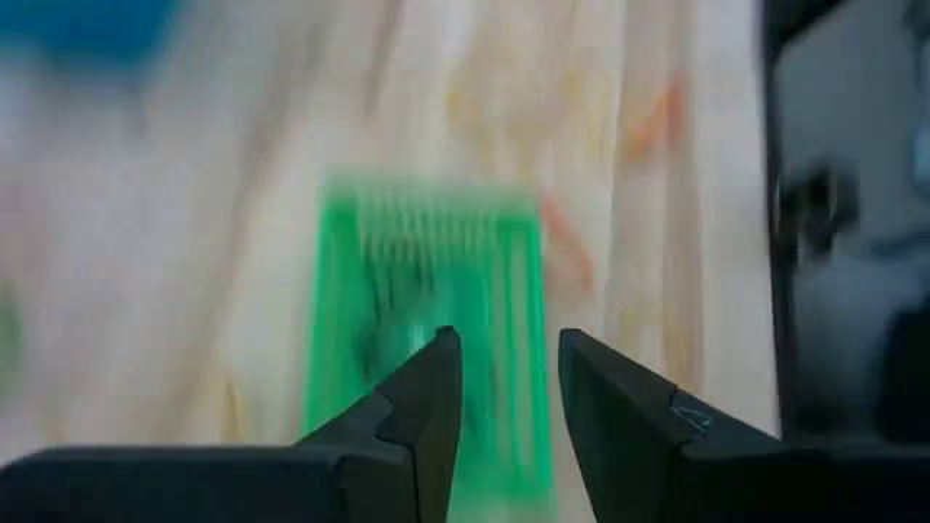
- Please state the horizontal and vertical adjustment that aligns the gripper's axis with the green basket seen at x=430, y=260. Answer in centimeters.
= left 3 / down 4
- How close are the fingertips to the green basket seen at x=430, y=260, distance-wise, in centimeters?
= 18
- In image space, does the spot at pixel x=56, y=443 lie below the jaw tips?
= yes
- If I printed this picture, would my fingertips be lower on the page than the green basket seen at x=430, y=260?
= yes
